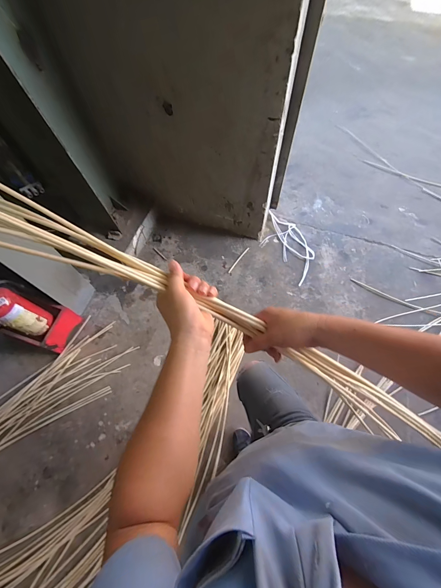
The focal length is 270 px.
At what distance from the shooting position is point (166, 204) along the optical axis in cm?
171.4

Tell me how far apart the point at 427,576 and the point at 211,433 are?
4.083ft

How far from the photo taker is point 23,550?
1.145 meters

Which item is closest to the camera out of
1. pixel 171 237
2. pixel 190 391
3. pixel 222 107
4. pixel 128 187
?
pixel 190 391

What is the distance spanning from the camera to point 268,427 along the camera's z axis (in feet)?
2.082

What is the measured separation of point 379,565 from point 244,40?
1.265 m

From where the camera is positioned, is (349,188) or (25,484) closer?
(25,484)

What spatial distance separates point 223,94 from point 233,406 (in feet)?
4.484

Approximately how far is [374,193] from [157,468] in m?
2.124

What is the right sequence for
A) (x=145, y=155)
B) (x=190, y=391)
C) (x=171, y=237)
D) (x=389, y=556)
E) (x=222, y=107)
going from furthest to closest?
(x=171, y=237) > (x=145, y=155) > (x=222, y=107) > (x=190, y=391) > (x=389, y=556)

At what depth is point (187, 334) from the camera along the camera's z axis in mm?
375

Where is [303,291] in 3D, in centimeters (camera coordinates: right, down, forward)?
(48.4, -1.6, 161.0)

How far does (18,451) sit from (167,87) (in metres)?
1.764

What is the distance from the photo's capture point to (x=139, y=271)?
418mm

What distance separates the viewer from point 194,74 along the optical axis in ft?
3.532

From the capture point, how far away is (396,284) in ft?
5.264

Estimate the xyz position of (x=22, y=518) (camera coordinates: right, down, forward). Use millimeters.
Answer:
(-861, 979, 1195)

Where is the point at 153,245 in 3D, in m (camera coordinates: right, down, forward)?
(-0.428, -0.309, 1.758)

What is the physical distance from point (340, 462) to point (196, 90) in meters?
1.329

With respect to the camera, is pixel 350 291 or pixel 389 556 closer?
pixel 389 556

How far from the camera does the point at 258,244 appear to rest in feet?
5.719

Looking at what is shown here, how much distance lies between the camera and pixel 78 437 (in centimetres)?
130.0

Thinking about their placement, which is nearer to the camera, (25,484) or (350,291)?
(25,484)
